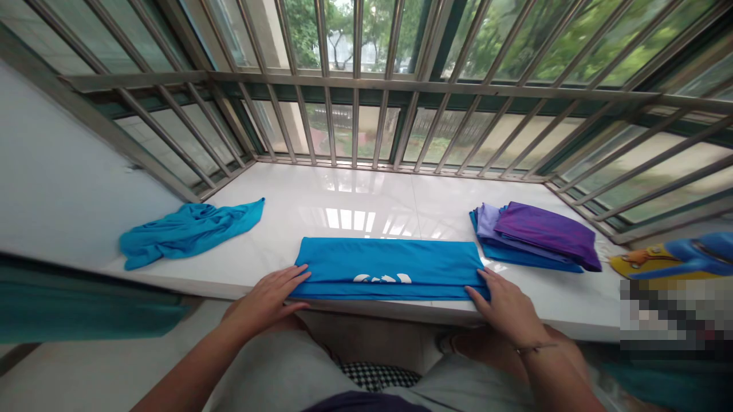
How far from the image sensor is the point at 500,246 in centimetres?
51.0

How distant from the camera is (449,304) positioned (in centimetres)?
41.3

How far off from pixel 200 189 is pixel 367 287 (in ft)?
2.511

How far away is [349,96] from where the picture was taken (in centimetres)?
60.9

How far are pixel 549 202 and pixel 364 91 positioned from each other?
948 millimetres

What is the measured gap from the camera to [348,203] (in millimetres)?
1212

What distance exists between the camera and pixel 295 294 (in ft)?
1.389

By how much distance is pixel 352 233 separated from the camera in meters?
1.516

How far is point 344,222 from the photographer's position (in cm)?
142.9

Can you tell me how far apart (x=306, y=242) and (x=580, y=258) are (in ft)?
2.268

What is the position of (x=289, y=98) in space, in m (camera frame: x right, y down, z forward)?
(-0.266, -0.500, 0.655)

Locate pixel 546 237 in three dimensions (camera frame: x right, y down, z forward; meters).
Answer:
(0.491, 0.132, 0.470)

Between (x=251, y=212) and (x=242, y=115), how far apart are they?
1.875ft

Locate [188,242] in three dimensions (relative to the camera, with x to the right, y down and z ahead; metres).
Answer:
(-0.479, 0.155, 0.493)

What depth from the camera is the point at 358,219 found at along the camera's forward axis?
1.338 meters

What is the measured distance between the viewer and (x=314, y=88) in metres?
0.598

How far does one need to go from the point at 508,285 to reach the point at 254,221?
0.724 meters

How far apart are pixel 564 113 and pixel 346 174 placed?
847 mm
